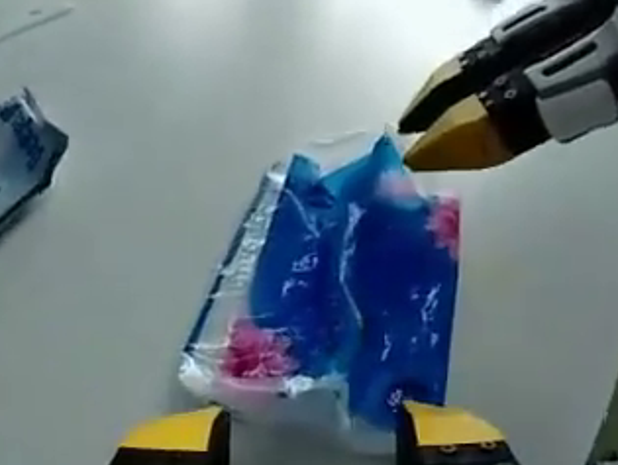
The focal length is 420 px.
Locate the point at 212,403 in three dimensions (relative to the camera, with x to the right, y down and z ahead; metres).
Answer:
(-0.037, 0.066, 0.149)

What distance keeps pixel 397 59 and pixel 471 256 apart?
0.693 feet

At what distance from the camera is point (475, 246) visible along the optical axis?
8.62 inches

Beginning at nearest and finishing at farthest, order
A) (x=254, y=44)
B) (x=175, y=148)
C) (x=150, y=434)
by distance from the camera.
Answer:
(x=150, y=434), (x=175, y=148), (x=254, y=44)

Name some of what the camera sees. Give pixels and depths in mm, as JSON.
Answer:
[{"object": "white counter", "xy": [161, 106], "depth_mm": 256}]

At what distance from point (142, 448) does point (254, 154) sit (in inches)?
7.21

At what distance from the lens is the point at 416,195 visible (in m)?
0.205

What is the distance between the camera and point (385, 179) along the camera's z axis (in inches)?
7.66

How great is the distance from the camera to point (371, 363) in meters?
0.163

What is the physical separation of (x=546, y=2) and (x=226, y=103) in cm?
20.5

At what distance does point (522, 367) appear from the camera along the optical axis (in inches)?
6.91

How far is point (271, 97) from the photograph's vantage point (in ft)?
0.909

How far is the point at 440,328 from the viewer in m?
0.174

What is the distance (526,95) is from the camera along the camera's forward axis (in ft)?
0.462

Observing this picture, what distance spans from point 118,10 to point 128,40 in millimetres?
81

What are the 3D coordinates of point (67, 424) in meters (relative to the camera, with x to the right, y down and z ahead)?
(-0.094, 0.076, 0.130)

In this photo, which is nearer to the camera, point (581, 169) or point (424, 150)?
point (424, 150)

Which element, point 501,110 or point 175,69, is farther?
point 175,69
